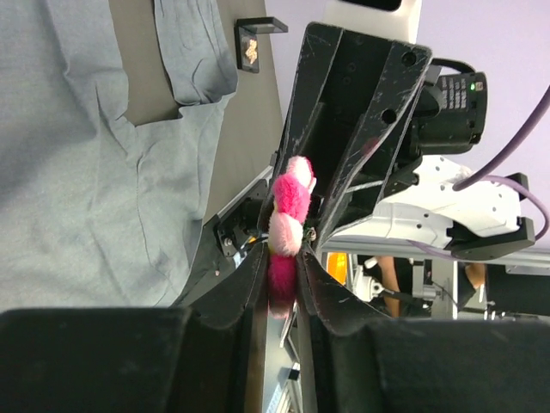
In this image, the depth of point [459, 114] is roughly 25 cm.
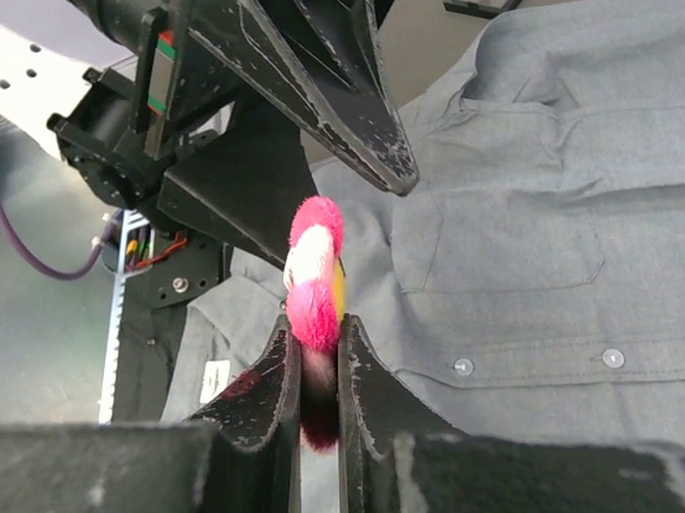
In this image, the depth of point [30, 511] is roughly 3 cm.
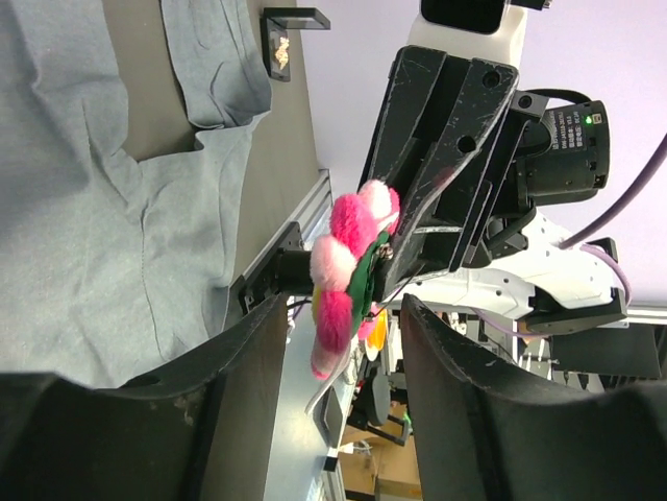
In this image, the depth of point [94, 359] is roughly 27 cm.
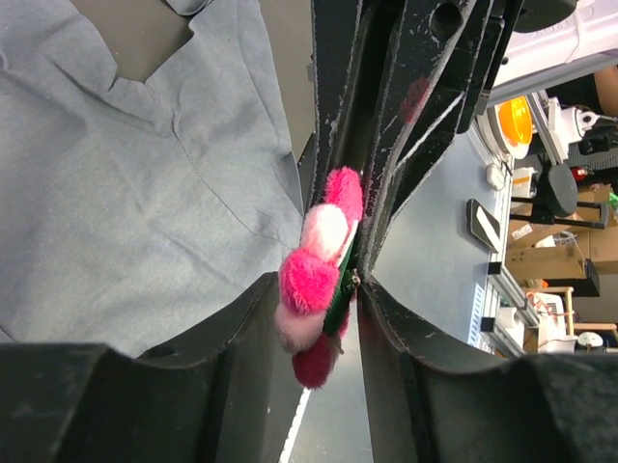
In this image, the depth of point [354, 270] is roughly 12 cm.
